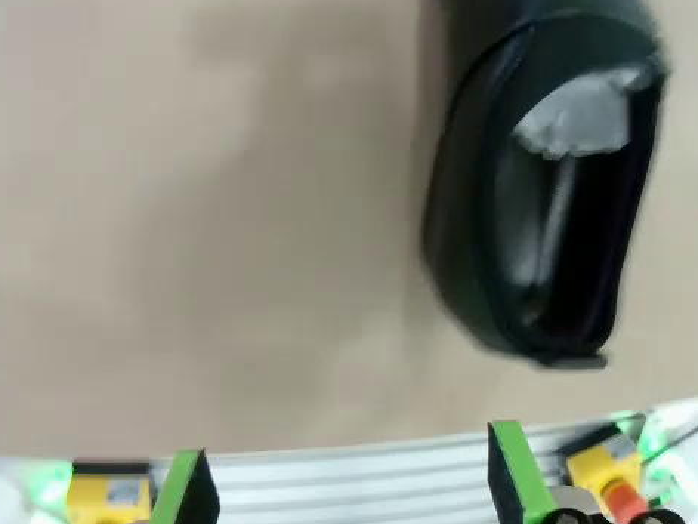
[request] closer one? the point at (x=657, y=465) / the shoe @ (x=546, y=219)
[reply] shoe @ (x=546, y=219)
[request] Work out which of the point at (x=629, y=452) and the point at (x=494, y=148) is closer to the camera.
[reply] point at (x=494, y=148)
[request] From the camera, how far is the point at (x=425, y=49) (millimetres)?
[reply] 222
[request] Find the real distance, not the image one, between the shoe @ (x=546, y=219) and the point at (x=58, y=117). (in millimetres)
[reply] 201
[request] Distance from camera to the point at (x=58, y=117): does it exceed 500 mm?
[reply] no
[request] Pick the nearer of the point at (x=617, y=27) and the point at (x=157, y=107).
[reply] point at (x=617, y=27)
